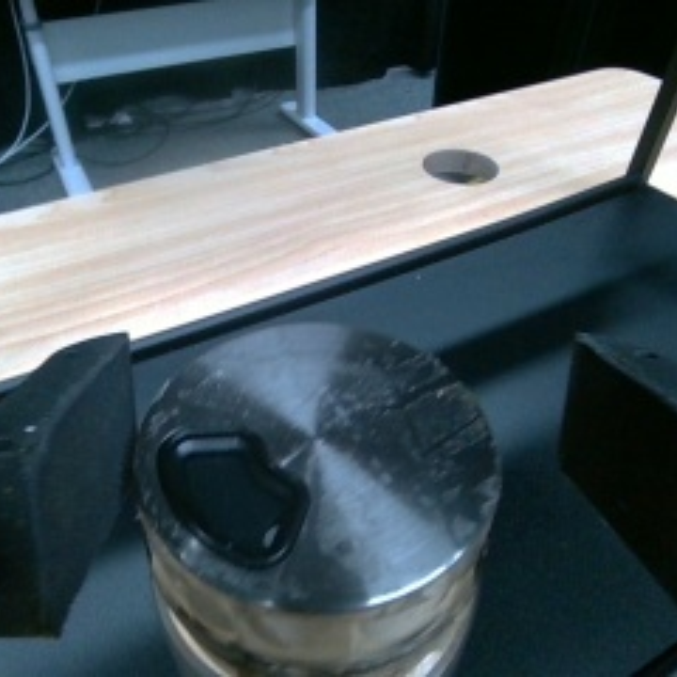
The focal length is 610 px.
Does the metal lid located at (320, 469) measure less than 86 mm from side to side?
yes

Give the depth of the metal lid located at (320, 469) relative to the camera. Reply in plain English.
The metal lid located at (320, 469) appears at a camera distance of 7.4 cm.

